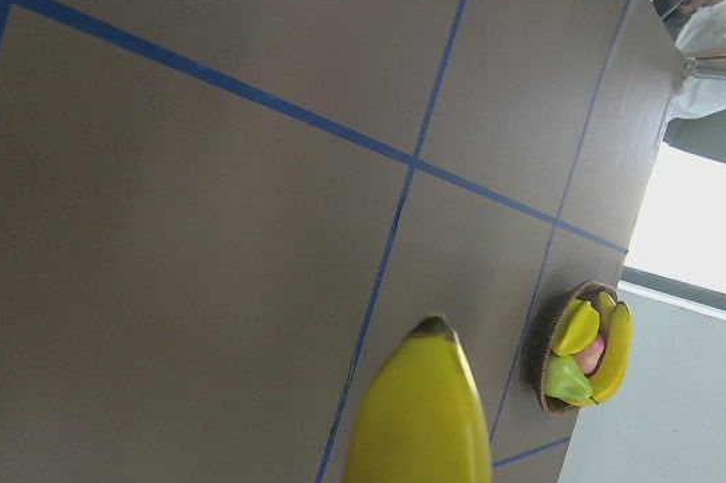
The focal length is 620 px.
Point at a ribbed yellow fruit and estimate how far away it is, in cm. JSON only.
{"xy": [418, 464], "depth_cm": 14.2}
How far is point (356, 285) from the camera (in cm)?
60.9
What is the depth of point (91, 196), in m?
0.385
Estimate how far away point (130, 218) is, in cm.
40.9
